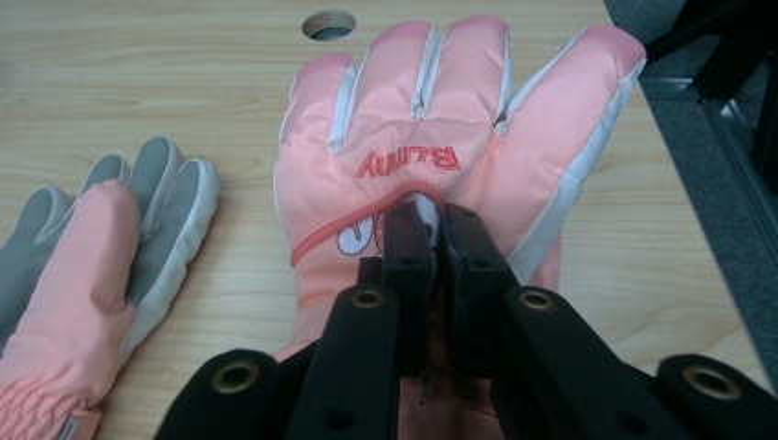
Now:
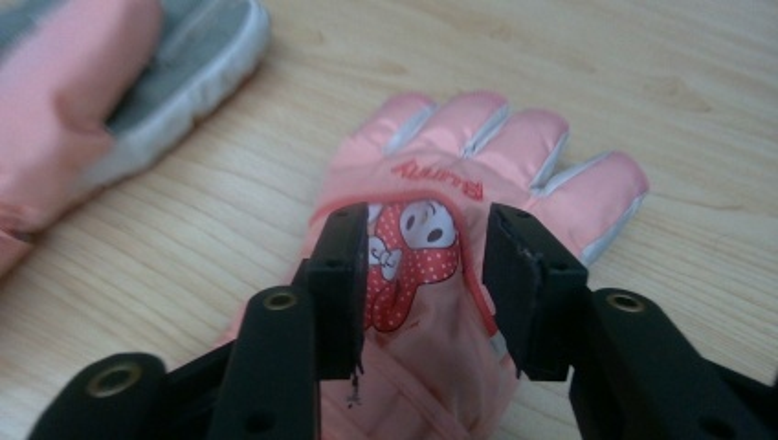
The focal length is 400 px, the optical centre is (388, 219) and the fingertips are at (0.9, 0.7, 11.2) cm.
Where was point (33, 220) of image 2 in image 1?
[100, 393]
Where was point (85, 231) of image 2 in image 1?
[136, 386]
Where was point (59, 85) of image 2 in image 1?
[93, 285]
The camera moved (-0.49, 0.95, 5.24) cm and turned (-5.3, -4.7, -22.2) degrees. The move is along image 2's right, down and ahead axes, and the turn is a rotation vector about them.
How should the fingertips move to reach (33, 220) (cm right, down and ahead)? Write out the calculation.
Match in image 1: (100, 393)
Lens distortion: small
With the camera's turn undone = (100, 393) rotated by (5.3, 4.7, 22.2) degrees = (119, 238)
Shift in x = 119 - 33 = 86 px
Pixels from centre = 119 - 388 = -269 px
Depth = (focal length × move right - pixels from centre × move ahead) / shift = (400 × (-0.49) - (-269) × 5.24) / 86 = (-196 - (-1409.56)) / 86 = 1213.56 / 86 = 14.1 cm
Right of the camera = (x - centre x) × depth / focal length = (33 - 388) × 14.1 / 400 = -12.5 cm
Down from the camera = (y - centre y) × depth / focal length = (220 - 219) × 14.1 / 400 = 0.0 cm
Offset = (right, down, depth) - fingertips = (-12.5, 0.0, 14.1) - (0.9, 0.7, 11.2) = (-13.4, -0.7, 2.9) cm
Is that point where the fingertips would close? no
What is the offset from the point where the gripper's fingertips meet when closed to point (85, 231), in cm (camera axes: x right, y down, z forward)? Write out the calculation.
Match in image 1: (136, 386)
Lens distortion: small
With the camera's turn undone = (136, 386) rotated by (5.3, 4.7, 22.2) degrees = (150, 245)
Shift in x = 150 - 85 = 65 px
Pixels from centre = 150 - 388 = -238 px
Depth = (focal length × move right - pixels from centre × move ahead) / shift = (400 × (-0.49) - (-238) × 5.24) / 65 = (-196 - (-1247.12)) / 65 = 1051.12 / 65 = 16.2 cm
Right of the camera = (x - centre x) × depth / focal length = (85 - 388) × 16.2 / 400 = -12.3 cm
Down from the camera = (y - centre y) × depth / focal length = (231 - 219) × 16.2 / 400 = 0.5 cm
Offset = (right, down, depth) - fingertips = (-12.3, 0.5, 16.2) - (0.9, 0.7, 11.2) = (-13.2, -0.2, 5.0) cm
Is that point where the fingertips would close? no
